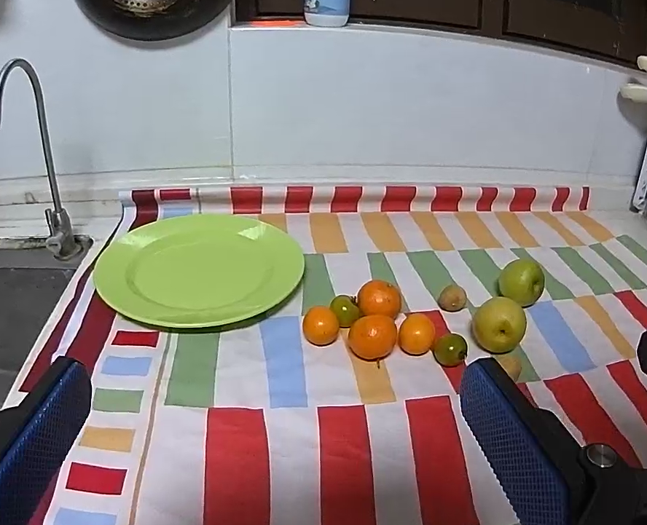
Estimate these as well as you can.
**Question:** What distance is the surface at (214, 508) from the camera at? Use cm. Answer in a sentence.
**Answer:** The range from the camera to the surface at (214, 508) is 24.2 cm.

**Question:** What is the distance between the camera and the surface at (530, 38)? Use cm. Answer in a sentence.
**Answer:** From the viewpoint of this photo, the surface at (530, 38) is 60.3 cm away.

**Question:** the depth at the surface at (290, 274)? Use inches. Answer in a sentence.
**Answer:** The camera is separated from the surface at (290, 274) by 17.6 in.

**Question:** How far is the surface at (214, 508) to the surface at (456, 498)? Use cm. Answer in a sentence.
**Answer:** distance from the surface at (214, 508) to the surface at (456, 498) is roughly 15.4 cm

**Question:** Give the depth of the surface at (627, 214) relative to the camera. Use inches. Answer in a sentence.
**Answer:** In this image, the depth of the surface at (627, 214) is roughly 26.9 in.

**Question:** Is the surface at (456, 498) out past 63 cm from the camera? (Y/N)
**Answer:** N

